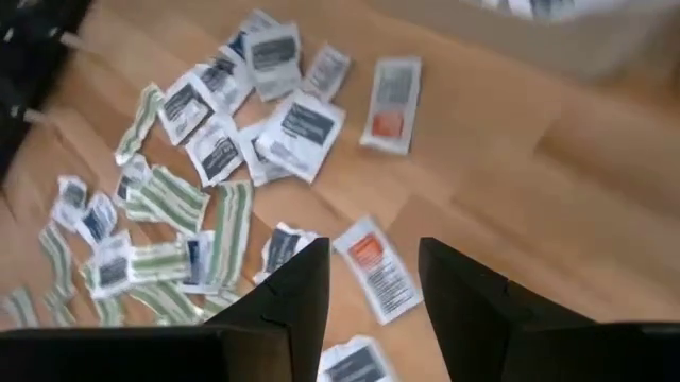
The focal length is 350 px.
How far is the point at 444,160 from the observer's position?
20.9 cm

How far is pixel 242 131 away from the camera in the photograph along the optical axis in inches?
10.91

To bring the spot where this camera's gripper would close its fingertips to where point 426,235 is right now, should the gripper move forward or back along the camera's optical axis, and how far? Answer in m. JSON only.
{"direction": "forward", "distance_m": 0.099}

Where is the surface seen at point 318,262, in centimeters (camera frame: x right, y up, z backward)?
(-0.7, -1.8, -8.6)

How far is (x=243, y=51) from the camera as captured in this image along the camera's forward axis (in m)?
0.289

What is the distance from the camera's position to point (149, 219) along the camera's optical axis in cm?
31.3

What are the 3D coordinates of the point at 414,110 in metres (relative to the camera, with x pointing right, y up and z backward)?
(0.044, 0.051, -0.221)

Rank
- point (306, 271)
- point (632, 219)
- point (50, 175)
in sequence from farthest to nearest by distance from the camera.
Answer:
point (50, 175)
point (632, 219)
point (306, 271)

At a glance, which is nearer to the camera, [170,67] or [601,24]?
[601,24]

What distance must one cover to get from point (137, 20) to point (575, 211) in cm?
43.9

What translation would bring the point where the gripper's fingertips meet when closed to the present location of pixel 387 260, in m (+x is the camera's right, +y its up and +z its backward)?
(0.015, -0.025, -0.107)

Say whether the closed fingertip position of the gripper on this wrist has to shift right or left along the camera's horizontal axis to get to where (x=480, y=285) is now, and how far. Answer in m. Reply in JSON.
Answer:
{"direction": "right", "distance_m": 0.017}

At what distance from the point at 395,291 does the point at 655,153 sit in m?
0.151

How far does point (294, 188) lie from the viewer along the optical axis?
252 mm

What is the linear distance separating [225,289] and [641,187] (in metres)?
0.267

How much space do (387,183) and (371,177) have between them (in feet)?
0.039

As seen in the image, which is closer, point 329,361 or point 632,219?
point 632,219

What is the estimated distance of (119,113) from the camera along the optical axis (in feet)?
1.174

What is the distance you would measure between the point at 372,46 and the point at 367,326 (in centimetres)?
18.9

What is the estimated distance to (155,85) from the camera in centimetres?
33.6

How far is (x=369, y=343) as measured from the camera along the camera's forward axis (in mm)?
213

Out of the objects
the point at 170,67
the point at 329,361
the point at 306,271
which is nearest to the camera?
the point at 306,271

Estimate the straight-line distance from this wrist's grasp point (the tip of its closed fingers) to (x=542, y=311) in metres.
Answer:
0.054

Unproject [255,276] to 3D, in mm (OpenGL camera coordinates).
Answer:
(-68, -64, -256)

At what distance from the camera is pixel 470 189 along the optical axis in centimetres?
20.1

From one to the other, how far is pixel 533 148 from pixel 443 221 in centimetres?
6.4

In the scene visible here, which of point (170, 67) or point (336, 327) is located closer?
point (336, 327)
